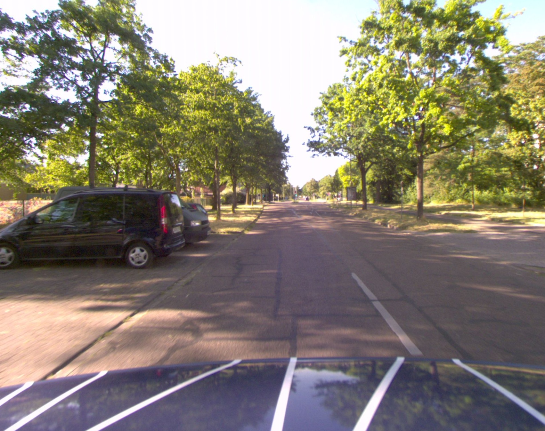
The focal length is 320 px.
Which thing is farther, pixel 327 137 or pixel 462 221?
pixel 327 137

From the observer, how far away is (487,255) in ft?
32.3

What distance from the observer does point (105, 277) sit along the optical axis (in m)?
7.25

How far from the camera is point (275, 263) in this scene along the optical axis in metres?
8.26

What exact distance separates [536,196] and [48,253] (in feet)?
129

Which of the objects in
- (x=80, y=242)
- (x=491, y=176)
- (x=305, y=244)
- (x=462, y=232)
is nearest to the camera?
(x=80, y=242)

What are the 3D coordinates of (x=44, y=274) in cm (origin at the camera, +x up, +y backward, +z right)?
(-132, -766, -513)

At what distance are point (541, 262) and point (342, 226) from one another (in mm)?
11678

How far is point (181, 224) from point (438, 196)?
133 feet

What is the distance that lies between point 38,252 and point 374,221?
19.8 meters

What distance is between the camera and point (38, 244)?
289 inches

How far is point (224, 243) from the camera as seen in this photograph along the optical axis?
12.4 m

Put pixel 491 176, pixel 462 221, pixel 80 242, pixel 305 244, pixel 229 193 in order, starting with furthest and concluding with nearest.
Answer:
pixel 229 193
pixel 491 176
pixel 462 221
pixel 305 244
pixel 80 242

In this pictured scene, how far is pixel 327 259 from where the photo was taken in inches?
354

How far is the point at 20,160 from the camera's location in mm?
18949

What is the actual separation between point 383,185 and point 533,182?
25.8 m

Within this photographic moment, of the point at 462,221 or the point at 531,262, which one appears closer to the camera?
the point at 531,262

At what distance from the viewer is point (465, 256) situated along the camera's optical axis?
9794mm

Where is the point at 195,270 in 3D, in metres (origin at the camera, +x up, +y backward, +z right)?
(-1.29, -7.79, -1.78)

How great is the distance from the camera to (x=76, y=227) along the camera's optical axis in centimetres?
731

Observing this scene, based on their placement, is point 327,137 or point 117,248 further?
point 327,137

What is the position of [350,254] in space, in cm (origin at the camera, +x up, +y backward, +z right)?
(-119, -967, 245)

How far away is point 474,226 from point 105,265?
17557mm
